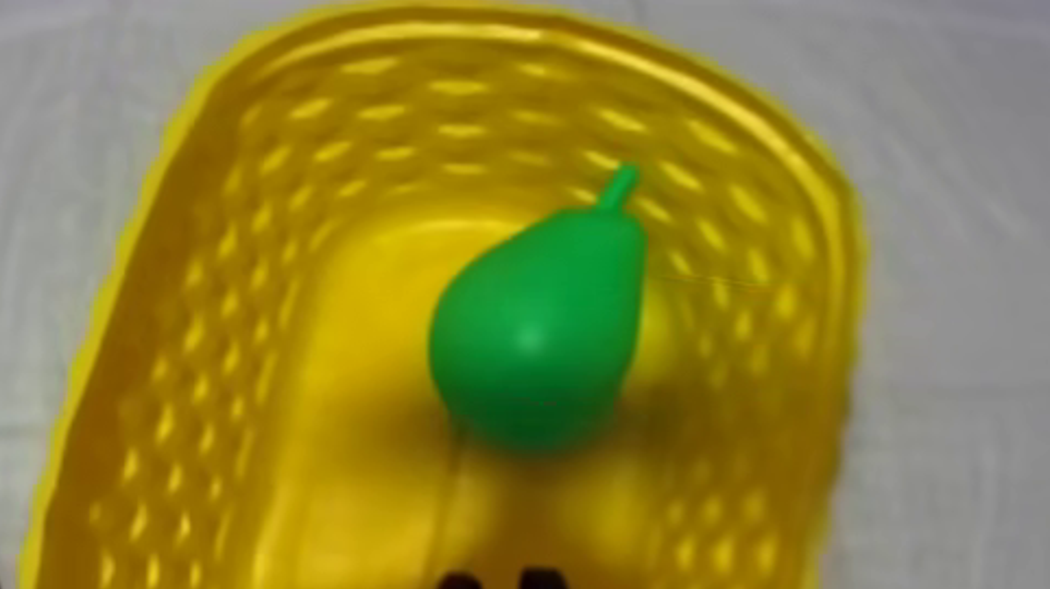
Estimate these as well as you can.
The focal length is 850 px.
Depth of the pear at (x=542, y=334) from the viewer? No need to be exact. 0.24 metres.
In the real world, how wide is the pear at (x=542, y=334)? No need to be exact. 0.07 metres.
